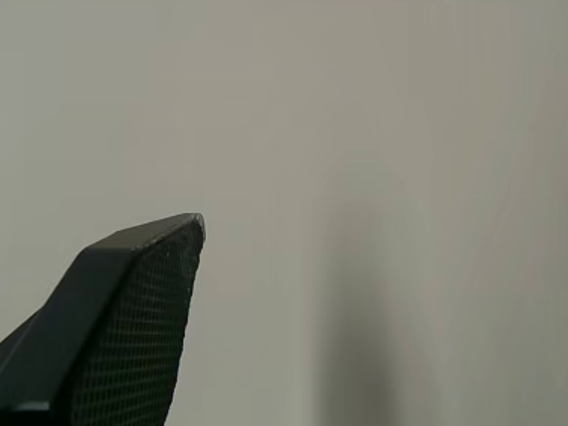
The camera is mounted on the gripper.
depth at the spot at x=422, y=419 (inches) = 5.6
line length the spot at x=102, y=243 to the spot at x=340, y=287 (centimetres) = 9.4
